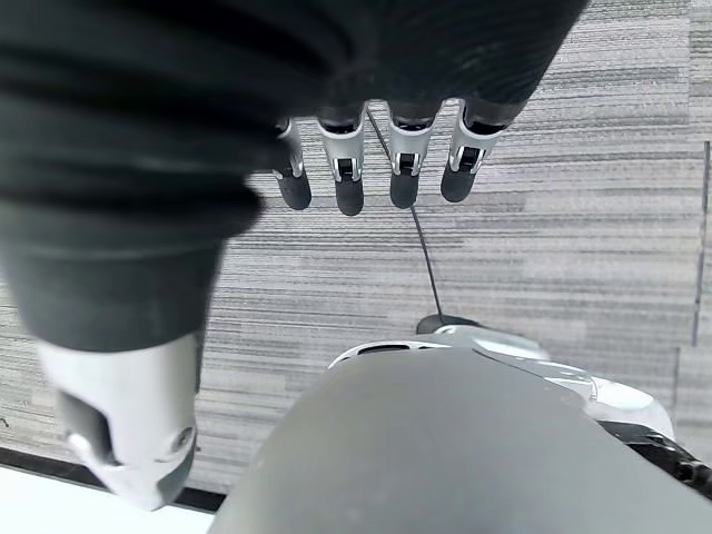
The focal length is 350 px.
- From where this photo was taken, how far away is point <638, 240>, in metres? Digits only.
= 0.49
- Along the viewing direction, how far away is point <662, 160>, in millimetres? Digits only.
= 475
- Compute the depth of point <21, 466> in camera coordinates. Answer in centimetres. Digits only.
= 78
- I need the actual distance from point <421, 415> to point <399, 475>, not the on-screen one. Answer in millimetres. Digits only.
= 22
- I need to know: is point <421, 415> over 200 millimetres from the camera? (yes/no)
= No
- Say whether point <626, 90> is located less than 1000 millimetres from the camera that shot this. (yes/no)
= Yes
